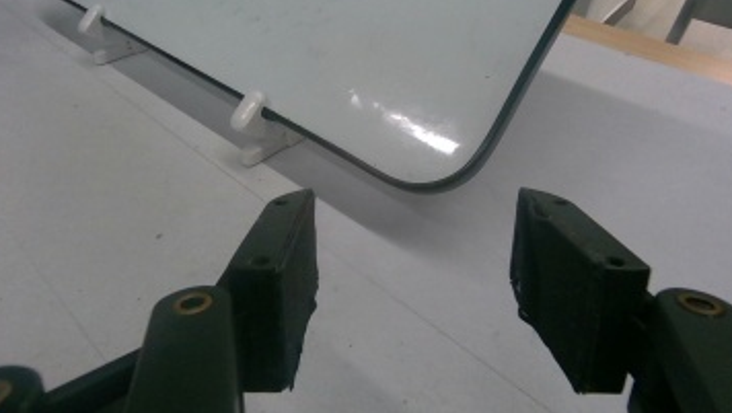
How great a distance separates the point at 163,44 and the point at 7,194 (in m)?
0.119

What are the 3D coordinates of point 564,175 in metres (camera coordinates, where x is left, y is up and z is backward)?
(-0.109, 0.017, -0.243)

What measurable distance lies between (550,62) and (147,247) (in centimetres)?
29.9

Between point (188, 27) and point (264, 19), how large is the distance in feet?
0.186

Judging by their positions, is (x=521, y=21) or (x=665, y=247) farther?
(x=665, y=247)

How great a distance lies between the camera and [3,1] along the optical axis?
39.5 cm

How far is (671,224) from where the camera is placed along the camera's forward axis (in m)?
0.220

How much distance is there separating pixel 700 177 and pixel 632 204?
0.053 m

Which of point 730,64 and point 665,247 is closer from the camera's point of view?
point 665,247

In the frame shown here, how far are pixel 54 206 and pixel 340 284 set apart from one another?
0.492 feet

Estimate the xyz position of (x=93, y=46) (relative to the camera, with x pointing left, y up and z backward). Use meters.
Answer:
(0.209, 0.123, -0.343)

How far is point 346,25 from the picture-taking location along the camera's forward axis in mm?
219

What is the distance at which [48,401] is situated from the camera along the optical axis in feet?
0.194

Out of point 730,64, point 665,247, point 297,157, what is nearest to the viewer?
point 665,247

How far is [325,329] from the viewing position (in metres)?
0.177

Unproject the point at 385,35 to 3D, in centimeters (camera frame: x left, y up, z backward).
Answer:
(-0.9, 8.1, -20.9)

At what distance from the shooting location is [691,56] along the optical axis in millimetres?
374

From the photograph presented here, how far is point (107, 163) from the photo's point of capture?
245mm

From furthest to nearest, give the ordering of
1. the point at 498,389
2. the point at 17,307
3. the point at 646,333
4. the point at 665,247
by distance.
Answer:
the point at 665,247
the point at 17,307
the point at 498,389
the point at 646,333

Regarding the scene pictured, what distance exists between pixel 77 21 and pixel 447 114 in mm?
348

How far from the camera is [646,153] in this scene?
0.259 meters

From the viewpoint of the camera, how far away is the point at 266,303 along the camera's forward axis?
0.239ft

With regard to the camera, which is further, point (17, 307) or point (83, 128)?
point (83, 128)
